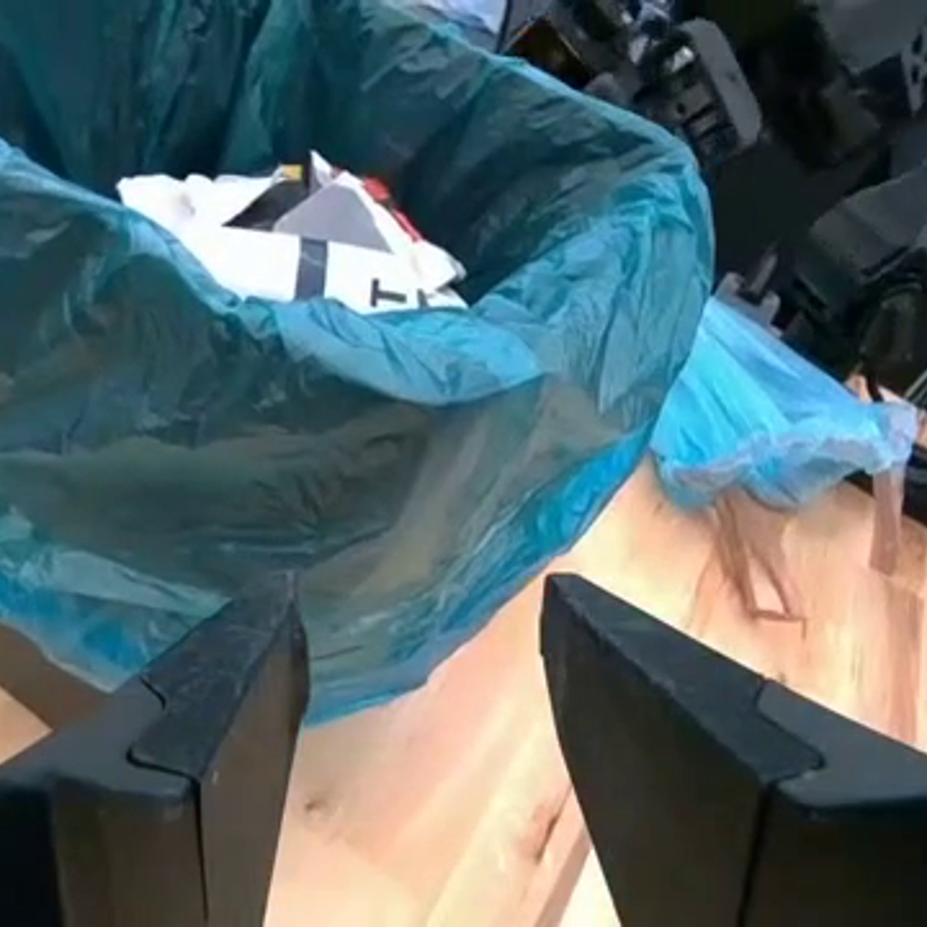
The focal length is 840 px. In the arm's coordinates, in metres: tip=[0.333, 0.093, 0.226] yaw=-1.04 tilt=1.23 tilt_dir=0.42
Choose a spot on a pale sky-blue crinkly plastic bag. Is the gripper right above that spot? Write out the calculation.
Pale sky-blue crinkly plastic bag: pixel (101, 439)
Spot straight below the gripper: below the image
Error right in the image: about -0.051 m
Error up in the image: about 0.052 m
Image right, in the arm's axes = (cos(yaw), sin(yaw)) = (cos(-1.04), sin(-1.04)) = (0.506, -0.862)
Image up, in the arm's axes = (-sin(yaw), cos(yaw)) = (0.862, 0.506)
Move = error right * image right + error up * image up = -0.051 * (0.506, -0.862) + 0.052 * (0.862, 0.506) = (0.019, 0.070) m
Target = tip + move = (0.333, 0.093) + (0.019, 0.070) = (0.352, 0.163) m
Length of the move = sqrt(0.019^2 + 0.070^2) = 0.073 m
Lined up (within 0.02 m)? 0.073 >= 0.02, so no
